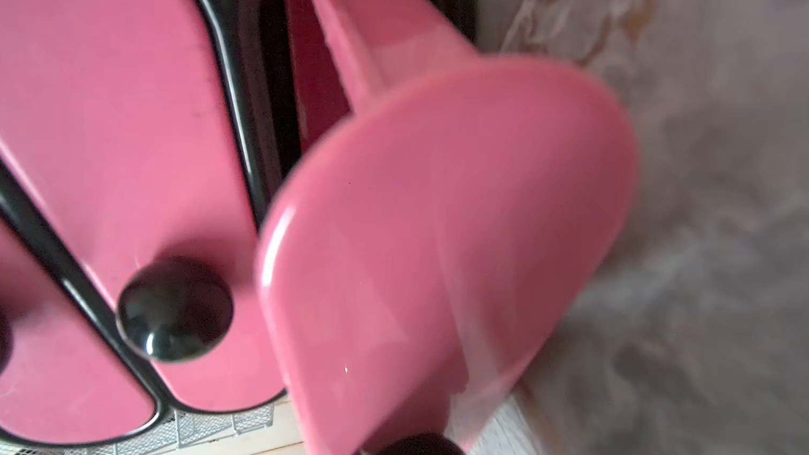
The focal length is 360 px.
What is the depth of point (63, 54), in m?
0.073
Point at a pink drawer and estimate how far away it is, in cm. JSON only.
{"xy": [73, 55], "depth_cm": 7.4}
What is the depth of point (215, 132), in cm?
9.5
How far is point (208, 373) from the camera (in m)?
0.162
